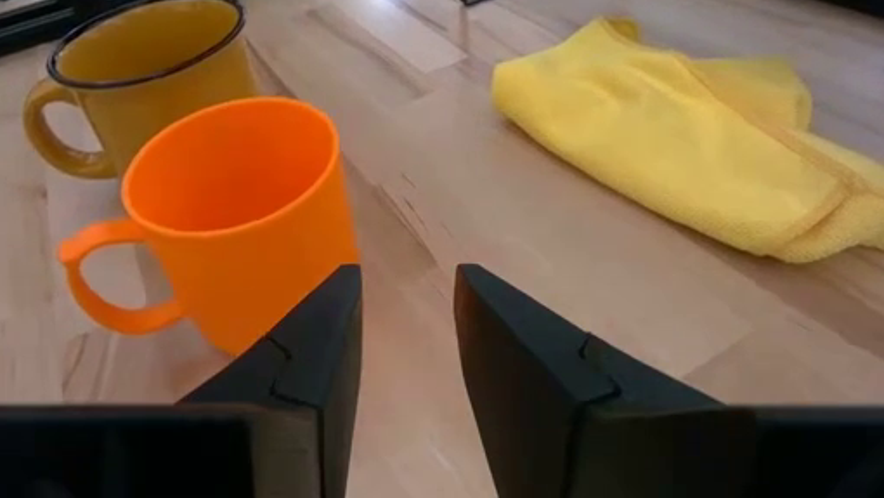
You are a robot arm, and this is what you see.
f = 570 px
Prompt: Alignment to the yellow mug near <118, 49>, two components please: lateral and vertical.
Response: The alignment correction needed for the yellow mug near <118, 49> in the gripper's frame is 6.4in to the left and 0.6in up.

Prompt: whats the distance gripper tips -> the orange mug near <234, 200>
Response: From the fingertips, the distance to the orange mug near <234, 200> comes to 6.9in.

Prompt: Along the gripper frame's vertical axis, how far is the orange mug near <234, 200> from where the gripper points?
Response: In the gripper frame, the vertical correction needed to align with the orange mug near <234, 200> is 1.7in down.

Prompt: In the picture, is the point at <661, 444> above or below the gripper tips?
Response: The point at <661, 444> appears below the gripper tips in the picture.

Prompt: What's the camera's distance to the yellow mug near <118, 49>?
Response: From the lens, the yellow mug near <118, 49> is about 13.6in away.

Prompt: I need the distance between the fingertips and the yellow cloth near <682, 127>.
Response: Measured from the fingertips, the yellow cloth is 9.7in away.

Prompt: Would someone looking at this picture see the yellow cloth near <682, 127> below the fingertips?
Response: No.

